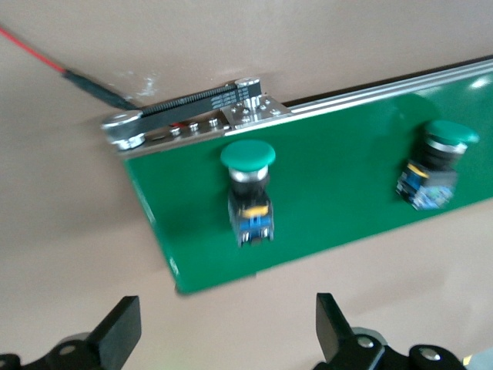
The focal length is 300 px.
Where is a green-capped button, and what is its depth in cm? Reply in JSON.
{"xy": [245, 156], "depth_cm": 21.7}
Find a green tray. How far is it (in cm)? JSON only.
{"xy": [337, 166], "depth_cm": 26.0}
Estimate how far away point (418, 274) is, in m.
0.495
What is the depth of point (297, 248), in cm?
29.4
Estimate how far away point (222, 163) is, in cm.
23.2
